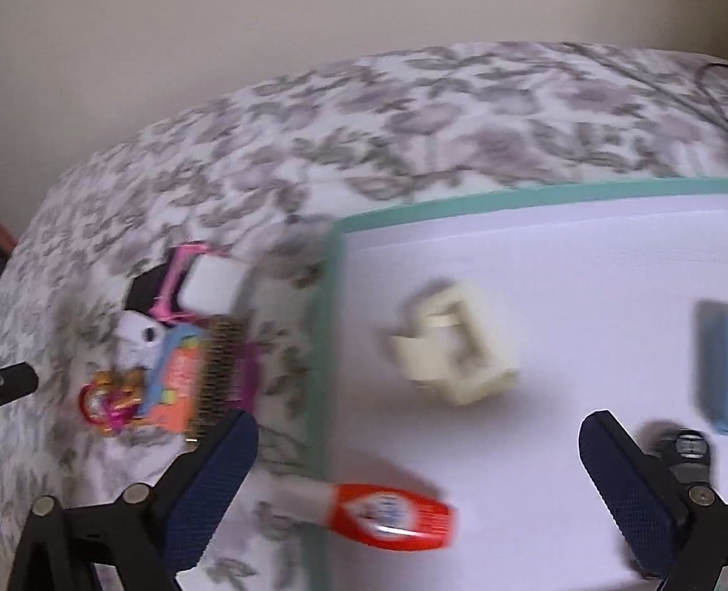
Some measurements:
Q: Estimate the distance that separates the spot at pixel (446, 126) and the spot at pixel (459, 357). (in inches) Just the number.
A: 8
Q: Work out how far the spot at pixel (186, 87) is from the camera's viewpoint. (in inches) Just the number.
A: 19
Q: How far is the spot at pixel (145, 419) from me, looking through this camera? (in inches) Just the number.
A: 8
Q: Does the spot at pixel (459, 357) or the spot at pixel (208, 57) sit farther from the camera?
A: spot at pixel (208, 57)
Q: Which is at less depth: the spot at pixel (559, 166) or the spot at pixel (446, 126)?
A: spot at pixel (559, 166)
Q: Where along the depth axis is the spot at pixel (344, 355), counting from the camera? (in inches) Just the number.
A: 8
